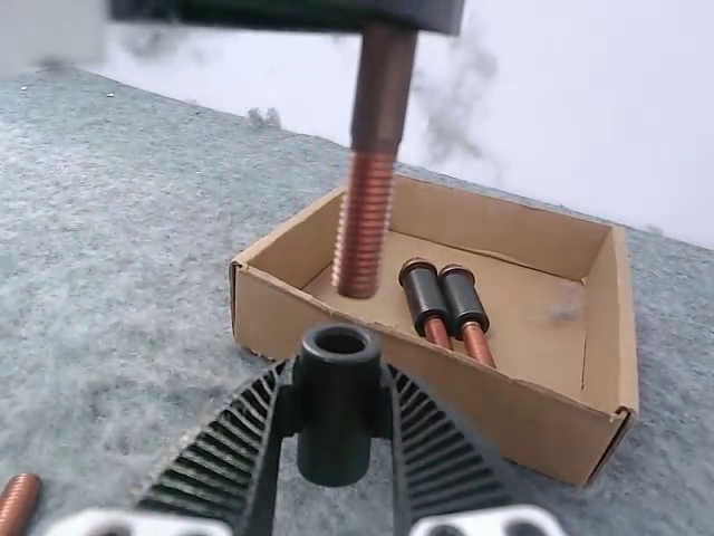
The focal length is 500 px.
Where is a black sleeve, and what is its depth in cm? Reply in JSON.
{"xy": [336, 400], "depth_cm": 11.3}
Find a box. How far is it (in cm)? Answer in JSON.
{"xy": [608, 293], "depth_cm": 23.9}
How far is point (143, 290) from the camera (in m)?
0.253
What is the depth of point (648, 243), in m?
0.368
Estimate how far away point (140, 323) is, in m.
0.231
